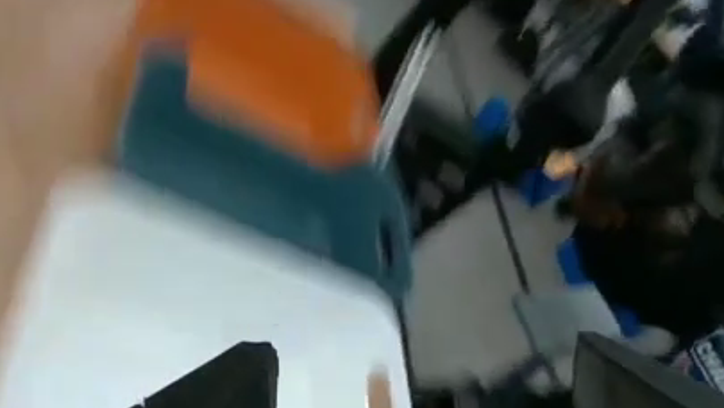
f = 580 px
the spot at [460, 144] to the spot at [387, 228] depth separation (m) = 0.327
closer one (the spot at [68, 120], the spot at [331, 229]) = spot at [68, 120]
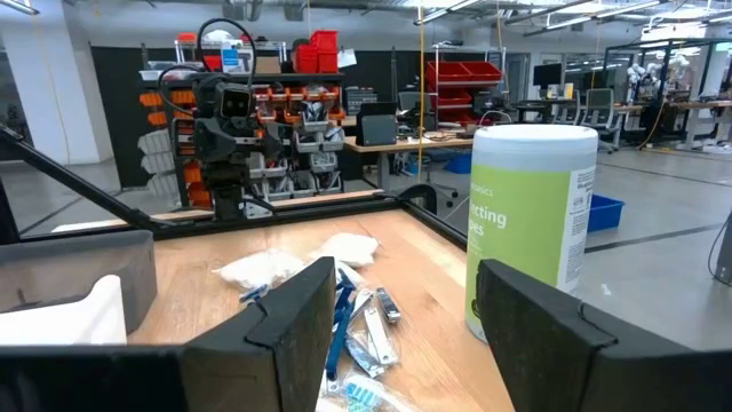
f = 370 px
the spot at [220, 64] to the spot at [575, 166] depth separation (m) = 2.044
closer one (the spot at [468, 17], the spot at [501, 150]) = spot at [501, 150]
